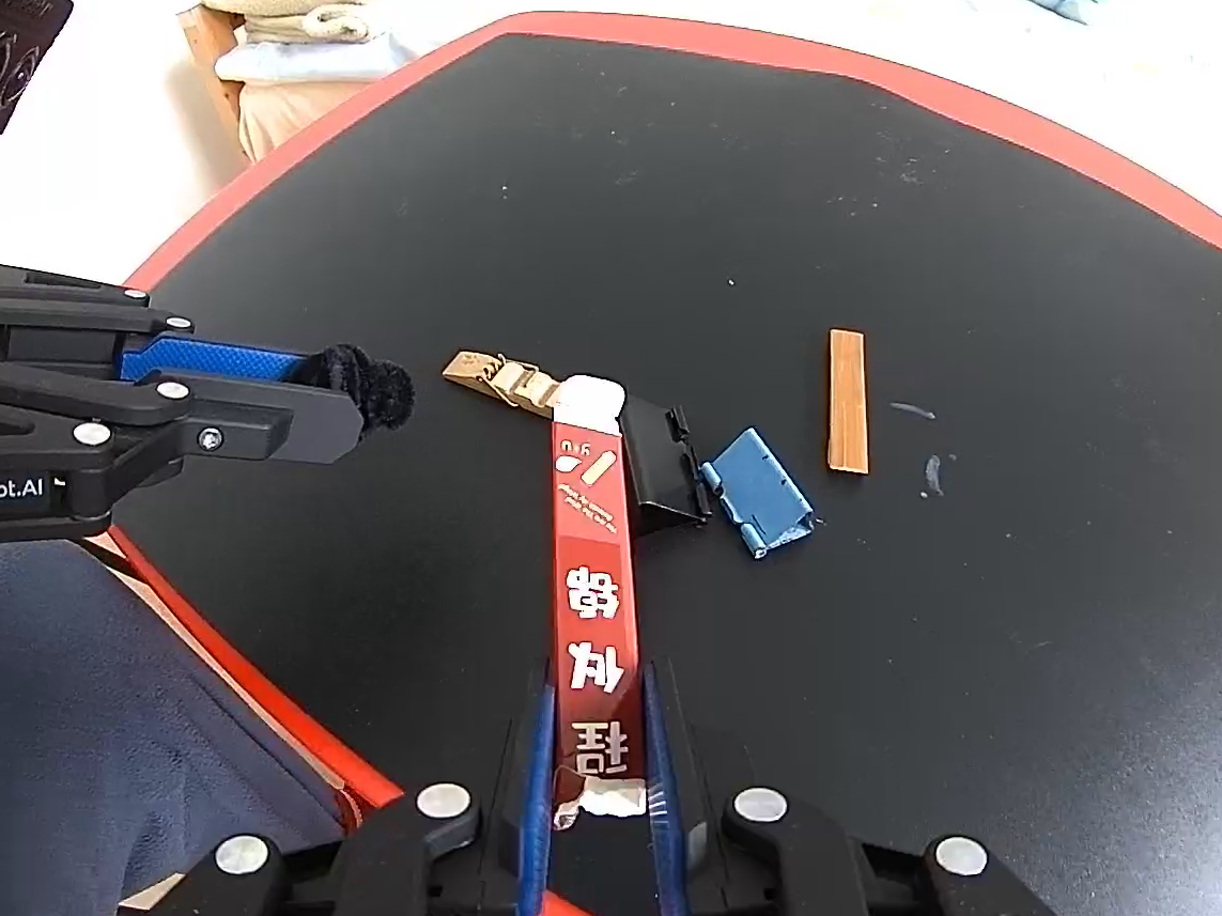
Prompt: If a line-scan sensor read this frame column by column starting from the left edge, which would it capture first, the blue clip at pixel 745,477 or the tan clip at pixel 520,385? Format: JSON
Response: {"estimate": "the tan clip"}

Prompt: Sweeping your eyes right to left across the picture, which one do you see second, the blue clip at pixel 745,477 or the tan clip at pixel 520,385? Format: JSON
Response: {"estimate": "the tan clip"}

